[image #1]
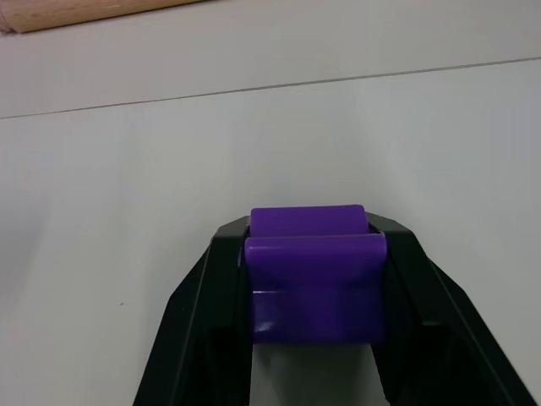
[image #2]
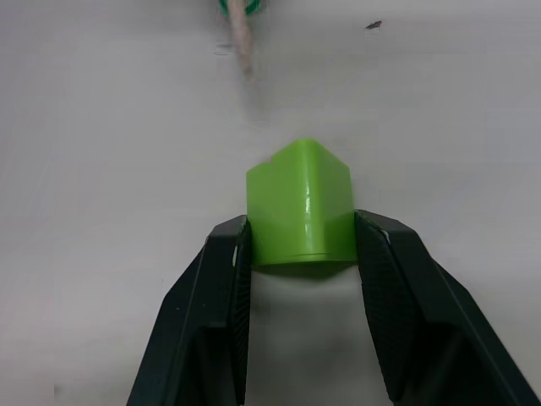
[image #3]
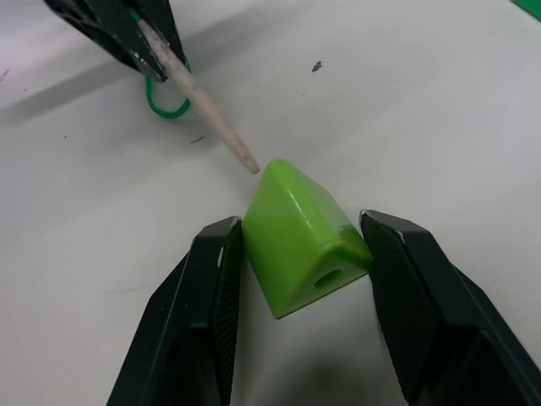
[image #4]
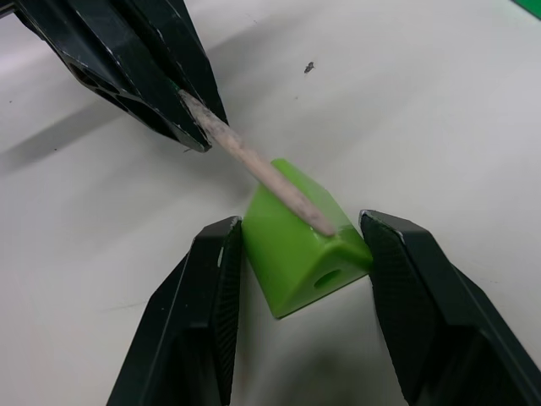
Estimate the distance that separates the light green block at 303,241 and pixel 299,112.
About 6.8 cm, straight-line.

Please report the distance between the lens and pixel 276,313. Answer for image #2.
Pixel 276,313 sits about 9.1 cm away.

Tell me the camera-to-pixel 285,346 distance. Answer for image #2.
It's about 8.7 cm away.

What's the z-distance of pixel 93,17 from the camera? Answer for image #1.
20.2 cm from the camera.

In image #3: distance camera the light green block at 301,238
The light green block at 301,238 sits about 7.5 cm away.

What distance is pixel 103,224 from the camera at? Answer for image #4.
Looks like 11.2 cm.

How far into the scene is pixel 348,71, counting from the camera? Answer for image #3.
About 13.7 cm from the camera.

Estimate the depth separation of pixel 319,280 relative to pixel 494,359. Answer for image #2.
Roughly 3.9 cm.

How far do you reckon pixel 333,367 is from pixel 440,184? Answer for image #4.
approx 6.6 cm

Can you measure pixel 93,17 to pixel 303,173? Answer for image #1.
They're about 17.8 cm apart.

